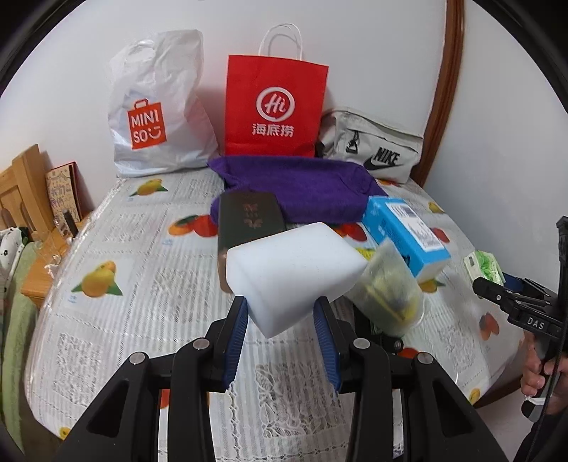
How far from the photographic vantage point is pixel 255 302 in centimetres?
11.2

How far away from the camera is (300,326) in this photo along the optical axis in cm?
22.8

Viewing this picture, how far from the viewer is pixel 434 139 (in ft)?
1.986

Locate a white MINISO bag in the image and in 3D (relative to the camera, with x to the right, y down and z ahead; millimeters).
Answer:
[156, 110], at (-236, -259, 306)

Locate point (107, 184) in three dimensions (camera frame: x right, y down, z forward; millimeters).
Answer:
(-586, -213, 546)

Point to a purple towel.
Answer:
[302,188]

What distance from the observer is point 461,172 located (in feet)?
1.757

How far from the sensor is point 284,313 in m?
0.108

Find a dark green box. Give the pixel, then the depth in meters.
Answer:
[249,217], 0.252 meters

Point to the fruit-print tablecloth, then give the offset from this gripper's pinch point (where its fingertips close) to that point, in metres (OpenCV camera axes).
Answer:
[142, 284], offset (-0.171, 0.012, 0.099)

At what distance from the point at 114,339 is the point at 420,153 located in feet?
2.757

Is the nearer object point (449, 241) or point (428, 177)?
point (449, 241)

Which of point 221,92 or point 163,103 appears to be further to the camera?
point 221,92

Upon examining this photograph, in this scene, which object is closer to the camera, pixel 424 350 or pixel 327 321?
pixel 327 321

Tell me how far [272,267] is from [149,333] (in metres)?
0.172

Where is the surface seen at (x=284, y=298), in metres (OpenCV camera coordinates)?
(0.002, 0.026, 0.110)

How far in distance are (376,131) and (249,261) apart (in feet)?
1.841

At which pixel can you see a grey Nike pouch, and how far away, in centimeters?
(373, 146), 50.2 centimeters

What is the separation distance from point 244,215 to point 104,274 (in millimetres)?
214

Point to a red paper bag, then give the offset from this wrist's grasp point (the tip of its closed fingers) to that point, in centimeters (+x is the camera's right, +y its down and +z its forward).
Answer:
(275, 107), offset (-1.1, -35.1, 29.2)

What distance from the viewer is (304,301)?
0.113 meters

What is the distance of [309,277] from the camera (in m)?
0.120

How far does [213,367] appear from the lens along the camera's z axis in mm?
68
